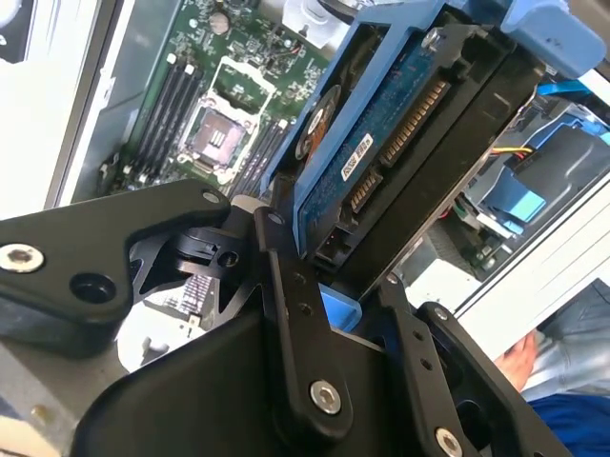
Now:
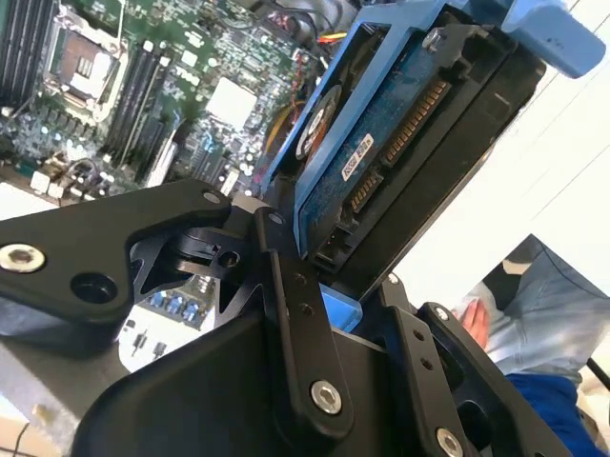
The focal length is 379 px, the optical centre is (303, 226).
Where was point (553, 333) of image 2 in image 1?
[595, 355]
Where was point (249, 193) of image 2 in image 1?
hidden
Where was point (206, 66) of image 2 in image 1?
hidden
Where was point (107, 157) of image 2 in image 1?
hidden
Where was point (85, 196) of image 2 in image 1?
hidden
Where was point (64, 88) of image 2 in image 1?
[194, 154]
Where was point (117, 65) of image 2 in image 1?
[247, 135]
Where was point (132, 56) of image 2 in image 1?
[262, 128]
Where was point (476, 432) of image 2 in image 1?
on the gripper
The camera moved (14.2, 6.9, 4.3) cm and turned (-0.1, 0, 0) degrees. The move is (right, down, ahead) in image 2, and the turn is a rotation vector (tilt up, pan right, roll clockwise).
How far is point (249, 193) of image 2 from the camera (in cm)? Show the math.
Same point in image 1: hidden, so can't triangulate
Depth: about 49.0 cm
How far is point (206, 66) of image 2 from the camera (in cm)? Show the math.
Same point in image 1: hidden, so can't triangulate
Depth: about 42.6 cm
